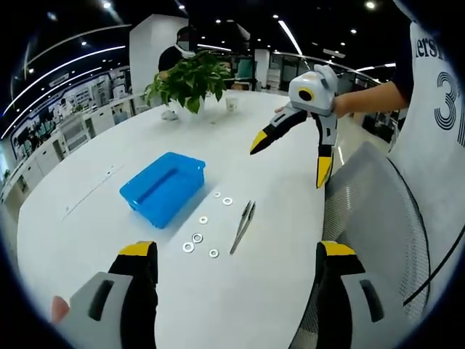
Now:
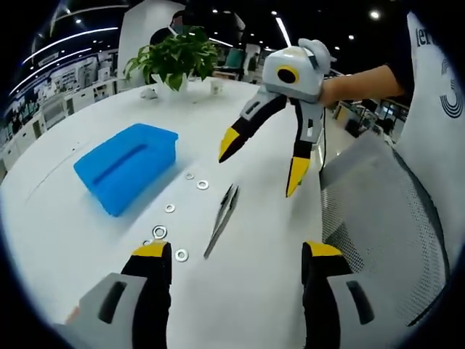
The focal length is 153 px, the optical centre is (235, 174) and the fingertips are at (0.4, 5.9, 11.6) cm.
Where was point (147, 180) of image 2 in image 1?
[183, 200]
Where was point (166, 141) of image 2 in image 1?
[195, 168]
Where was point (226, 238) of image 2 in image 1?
[247, 241]
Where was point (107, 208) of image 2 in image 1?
[154, 222]
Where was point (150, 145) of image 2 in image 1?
[182, 170]
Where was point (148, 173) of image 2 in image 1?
[184, 195]
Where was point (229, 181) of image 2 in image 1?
[248, 198]
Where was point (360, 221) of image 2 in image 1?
[360, 226]
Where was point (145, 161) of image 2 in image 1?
[180, 184]
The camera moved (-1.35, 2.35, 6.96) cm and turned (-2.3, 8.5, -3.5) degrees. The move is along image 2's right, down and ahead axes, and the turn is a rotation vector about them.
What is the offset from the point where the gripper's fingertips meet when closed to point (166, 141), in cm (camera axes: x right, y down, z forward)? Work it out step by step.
In image 1: (195, 168)
Lens distortion: too large to triangulate
Depth by eye ≈ 25.1 cm
Right of the camera ≈ -12.4 cm
Down from the camera ≈ -6.0 cm
Offset = (right, down, depth) − fingertips = (-12.4, -6.0, 25.1) − (0.4, 5.9, 11.6) = (-12.8, -11.9, 13.5) cm
Between the fingers? no
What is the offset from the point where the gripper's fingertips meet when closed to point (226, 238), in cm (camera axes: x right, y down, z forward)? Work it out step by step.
In image 1: (247, 241)
Lens distortion: small
Corrected for the turn = (247, 241) rotated by (2.3, -8.5, 3.5) degrees = (220, 234)
Parallax in x = 220 − 226 = -6 px, too small to triangulate
Depth by eye ≈ 17.4 cm
Right of the camera ≈ -1.1 cm
Down from the camera ≈ 7.7 cm
Offset = (right, down, depth) − fingertips = (-1.1, 7.7, 17.4) − (0.4, 5.9, 11.6) = (-1.5, 1.8, 5.8) cm
Between the fingers? no
